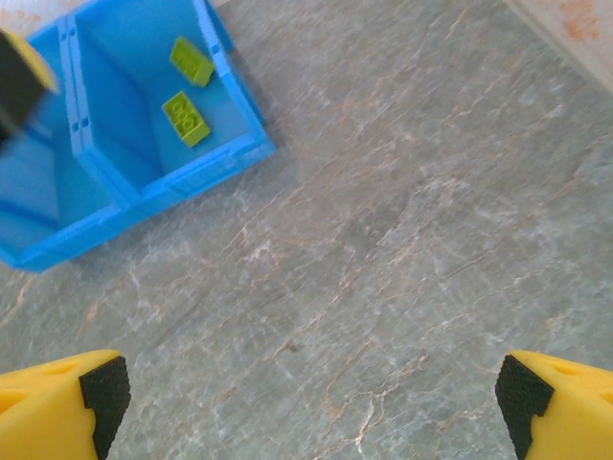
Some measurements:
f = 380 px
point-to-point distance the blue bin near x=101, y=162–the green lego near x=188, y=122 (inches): 4.8
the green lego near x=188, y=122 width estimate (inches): 1.3
